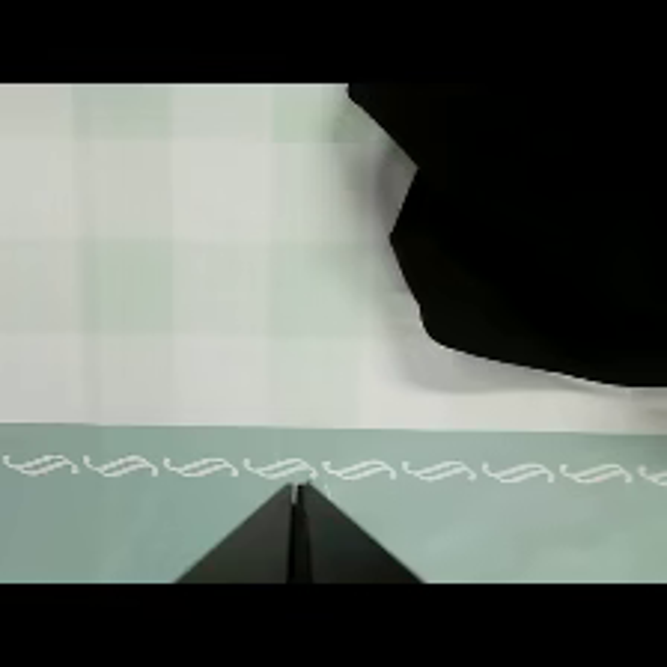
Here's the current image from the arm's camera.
Please tell me the depth of pixel [290, 439] as seen from the camera. Use centimeters. Digits only.
30.3
What's the camera depth reading for pixel [275, 257], in centimeters? Digits only.
28.5
How far away does pixel [192, 263] sit from the point where this was shot, in centimeters? Digits only.
28.5
the depth at pixel [326, 299], in centimeters? Digits only.
28.9
Pixel [558, 433]: more than 70 centimeters from the lens or not? Yes or no?
no
What's the range from the camera to pixel [34, 540], in centimeters? Digits only.
31.3
